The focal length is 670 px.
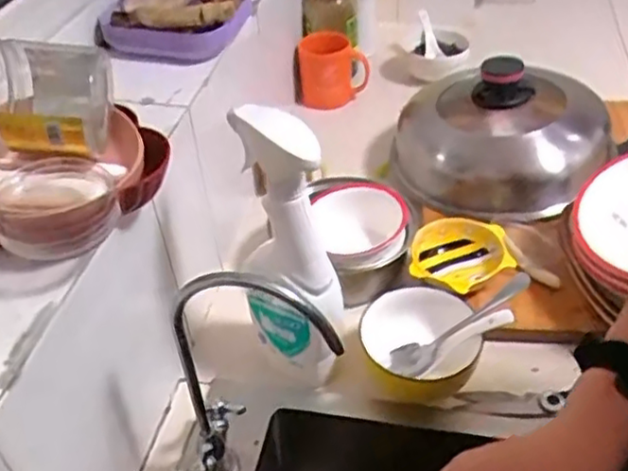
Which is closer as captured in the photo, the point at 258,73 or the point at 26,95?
the point at 26,95

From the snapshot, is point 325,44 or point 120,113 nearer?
point 120,113

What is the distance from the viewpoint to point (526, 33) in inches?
55.73

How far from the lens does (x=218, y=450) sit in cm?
58.4

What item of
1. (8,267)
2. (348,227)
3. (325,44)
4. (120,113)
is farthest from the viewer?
(325,44)

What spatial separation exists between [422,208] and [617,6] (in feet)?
2.898

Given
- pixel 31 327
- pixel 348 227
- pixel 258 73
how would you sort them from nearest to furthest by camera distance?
1. pixel 31 327
2. pixel 348 227
3. pixel 258 73

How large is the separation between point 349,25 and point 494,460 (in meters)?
0.919

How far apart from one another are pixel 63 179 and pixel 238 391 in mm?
291

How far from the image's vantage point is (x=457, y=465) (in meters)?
0.397

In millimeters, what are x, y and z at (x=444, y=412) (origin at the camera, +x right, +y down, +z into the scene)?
(124, 170, 640)

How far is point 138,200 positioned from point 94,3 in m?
0.396

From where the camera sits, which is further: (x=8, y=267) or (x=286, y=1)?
(x=286, y=1)

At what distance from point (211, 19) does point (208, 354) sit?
0.369m

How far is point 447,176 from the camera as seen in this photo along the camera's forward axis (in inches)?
35.10

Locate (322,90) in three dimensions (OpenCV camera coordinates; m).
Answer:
(0.013, -0.241, 1.109)

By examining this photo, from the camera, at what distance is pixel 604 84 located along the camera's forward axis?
140.0 centimetres

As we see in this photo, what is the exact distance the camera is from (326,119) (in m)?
1.119

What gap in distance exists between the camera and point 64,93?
0.555m

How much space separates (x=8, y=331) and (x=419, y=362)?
371 mm

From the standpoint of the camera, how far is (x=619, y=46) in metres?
1.414

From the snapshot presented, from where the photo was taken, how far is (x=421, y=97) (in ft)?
3.136

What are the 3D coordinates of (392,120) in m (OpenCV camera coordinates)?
(0.139, -0.204, 1.189)
